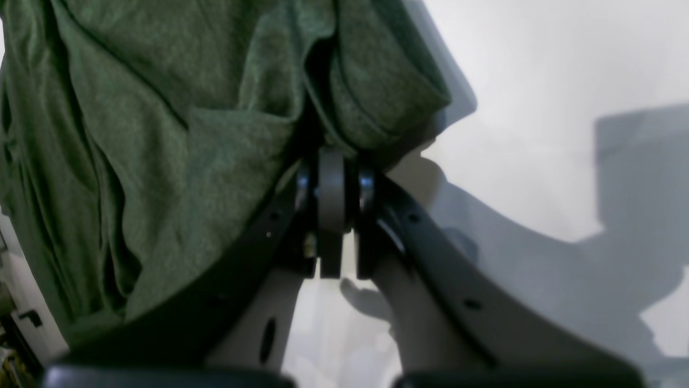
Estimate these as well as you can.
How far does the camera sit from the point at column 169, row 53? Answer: 5.5 inches.
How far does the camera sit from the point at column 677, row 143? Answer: 2.8 inches.
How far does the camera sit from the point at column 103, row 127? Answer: 7.1 inches.
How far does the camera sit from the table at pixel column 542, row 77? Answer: 3.2 inches.
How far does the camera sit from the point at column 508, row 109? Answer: 3.4 inches.
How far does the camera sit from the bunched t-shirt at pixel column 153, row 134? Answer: 6.3 inches.
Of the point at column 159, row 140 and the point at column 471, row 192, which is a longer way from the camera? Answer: That's the point at column 159, row 140.
